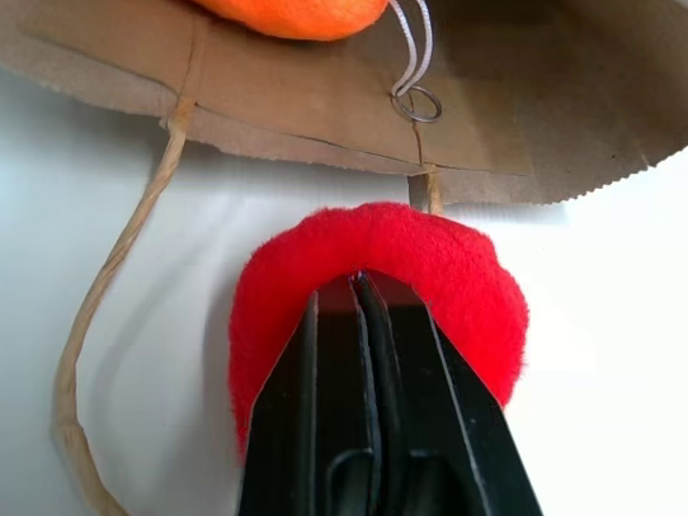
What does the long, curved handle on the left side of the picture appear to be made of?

It appears to be made of twisted brown paper cord.

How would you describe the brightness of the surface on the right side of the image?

Very bright and overexposed

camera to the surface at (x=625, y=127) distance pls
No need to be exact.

17 centimeters.

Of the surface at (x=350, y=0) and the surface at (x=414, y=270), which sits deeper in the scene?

The surface at (x=350, y=0).

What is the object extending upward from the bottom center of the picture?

It is a black gripper with tapered fingers.

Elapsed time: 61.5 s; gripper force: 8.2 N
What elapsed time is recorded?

The recorded elapsed time is 61.5 s.

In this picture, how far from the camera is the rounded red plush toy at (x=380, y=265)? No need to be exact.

10 centimeters.

